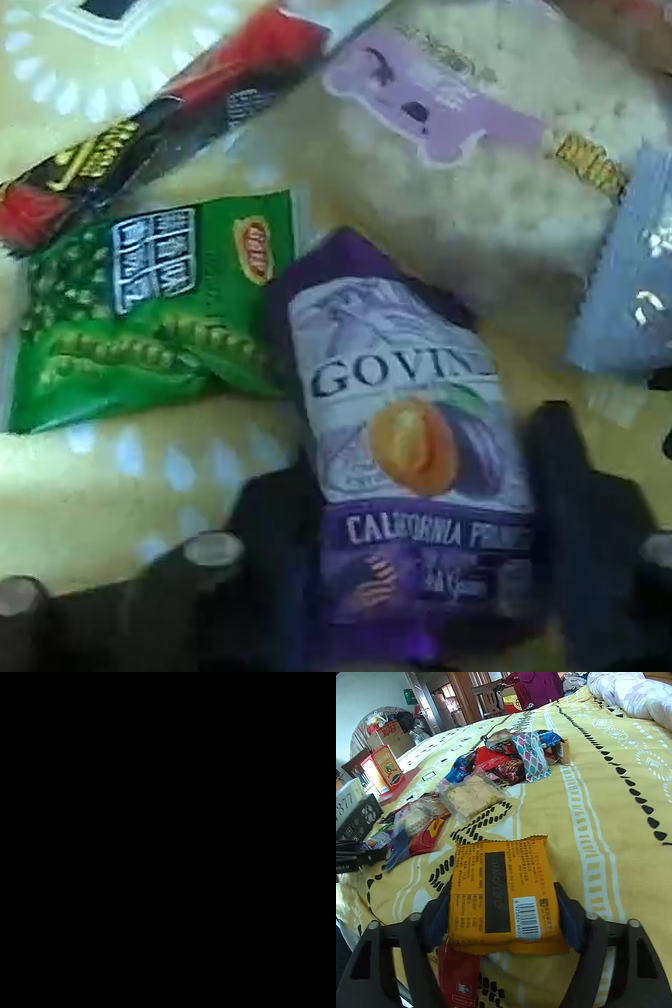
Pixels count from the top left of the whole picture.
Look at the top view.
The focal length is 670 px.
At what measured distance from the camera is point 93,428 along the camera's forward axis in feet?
0.402

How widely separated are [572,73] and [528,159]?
0.099 feet

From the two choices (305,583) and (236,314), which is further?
(236,314)

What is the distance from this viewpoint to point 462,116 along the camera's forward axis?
0.420 feet

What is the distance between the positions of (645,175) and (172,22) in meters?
0.130

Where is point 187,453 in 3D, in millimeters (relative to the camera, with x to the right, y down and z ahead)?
(-28, 22, 121)

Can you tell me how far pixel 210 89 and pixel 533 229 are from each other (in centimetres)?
7.9

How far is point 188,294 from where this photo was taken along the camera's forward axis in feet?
0.429

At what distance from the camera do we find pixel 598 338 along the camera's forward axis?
0.369 feet

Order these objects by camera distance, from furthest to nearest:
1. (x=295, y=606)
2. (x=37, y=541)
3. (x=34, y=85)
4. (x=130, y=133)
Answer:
(x=34, y=85) > (x=130, y=133) > (x=37, y=541) > (x=295, y=606)

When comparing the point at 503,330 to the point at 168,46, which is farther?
the point at 168,46

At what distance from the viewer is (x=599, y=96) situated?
0.132 metres

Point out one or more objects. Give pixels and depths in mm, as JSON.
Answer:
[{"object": "purple prune packet", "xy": [410, 432], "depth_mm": 94}, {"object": "green pea bag", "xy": [137, 322], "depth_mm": 129}]

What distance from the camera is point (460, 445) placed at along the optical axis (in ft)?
0.310

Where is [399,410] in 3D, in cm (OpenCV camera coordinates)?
(0.9, 1.1, 9.6)

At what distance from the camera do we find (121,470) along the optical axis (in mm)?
119

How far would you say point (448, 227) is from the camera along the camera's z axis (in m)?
0.121
